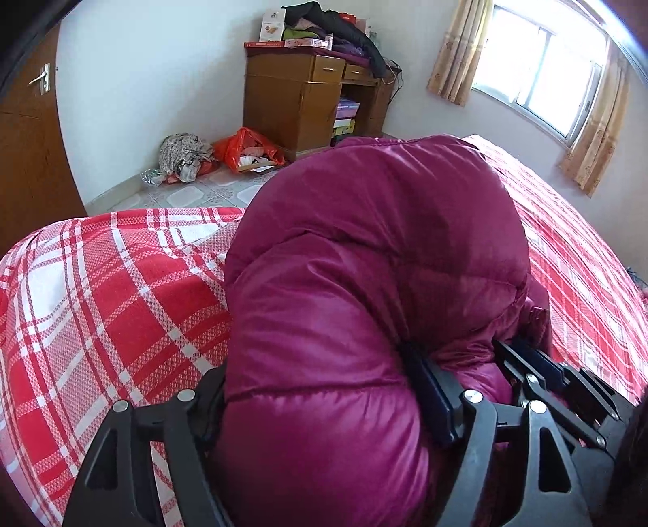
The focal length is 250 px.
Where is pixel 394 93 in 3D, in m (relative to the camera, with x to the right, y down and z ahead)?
(0.553, -1.506, 1.578)

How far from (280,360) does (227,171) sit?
1429 millimetres

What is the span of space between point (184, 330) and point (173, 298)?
0.023 metres

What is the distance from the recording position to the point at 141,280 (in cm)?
12.6

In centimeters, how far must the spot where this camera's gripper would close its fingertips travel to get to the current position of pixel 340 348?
5.9

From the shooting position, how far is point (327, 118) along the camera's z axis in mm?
1235

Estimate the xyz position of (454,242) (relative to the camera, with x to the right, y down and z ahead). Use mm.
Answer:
(49, -13, 86)

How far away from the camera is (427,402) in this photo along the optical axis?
72mm

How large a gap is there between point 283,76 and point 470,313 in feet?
4.646

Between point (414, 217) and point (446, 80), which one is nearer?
point (414, 217)

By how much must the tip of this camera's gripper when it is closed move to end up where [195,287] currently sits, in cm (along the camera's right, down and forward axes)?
(-8.0, -2.9, 0.7)

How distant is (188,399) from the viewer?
0.068 metres

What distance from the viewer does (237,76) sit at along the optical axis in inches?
42.27

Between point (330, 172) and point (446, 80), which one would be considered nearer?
point (330, 172)

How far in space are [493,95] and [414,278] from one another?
6.867ft

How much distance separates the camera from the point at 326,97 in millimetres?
1113

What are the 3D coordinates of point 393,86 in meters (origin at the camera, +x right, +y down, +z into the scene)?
(0.520, -1.499, 1.478)

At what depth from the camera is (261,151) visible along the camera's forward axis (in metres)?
1.228

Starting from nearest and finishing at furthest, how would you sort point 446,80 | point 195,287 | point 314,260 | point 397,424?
point 397,424
point 314,260
point 195,287
point 446,80

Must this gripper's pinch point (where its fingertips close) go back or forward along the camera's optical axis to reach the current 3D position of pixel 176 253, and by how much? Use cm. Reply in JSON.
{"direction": "forward", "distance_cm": 3.2}

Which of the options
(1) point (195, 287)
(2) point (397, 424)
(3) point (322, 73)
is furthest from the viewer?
(3) point (322, 73)

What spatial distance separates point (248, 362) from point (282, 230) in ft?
0.172

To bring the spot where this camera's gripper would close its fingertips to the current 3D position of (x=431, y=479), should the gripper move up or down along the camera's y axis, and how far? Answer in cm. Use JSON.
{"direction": "down", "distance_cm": 2.7}

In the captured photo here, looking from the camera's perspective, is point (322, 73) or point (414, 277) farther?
point (322, 73)

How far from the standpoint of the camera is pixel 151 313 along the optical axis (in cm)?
11.5

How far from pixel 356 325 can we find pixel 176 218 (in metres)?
0.224

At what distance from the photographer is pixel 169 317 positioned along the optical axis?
118mm
